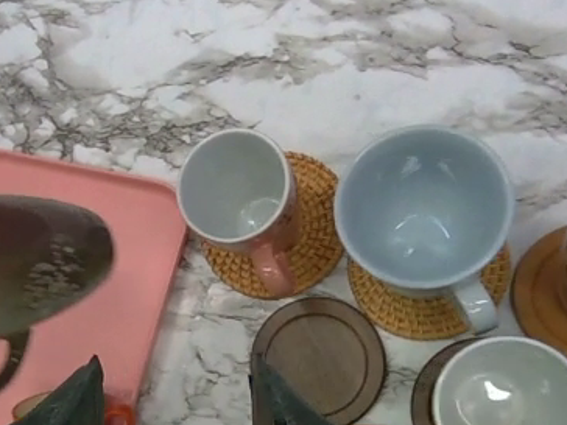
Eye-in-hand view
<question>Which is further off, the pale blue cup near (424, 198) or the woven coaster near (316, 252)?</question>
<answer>the woven coaster</answer>
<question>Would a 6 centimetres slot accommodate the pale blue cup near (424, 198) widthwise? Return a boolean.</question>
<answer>false</answer>
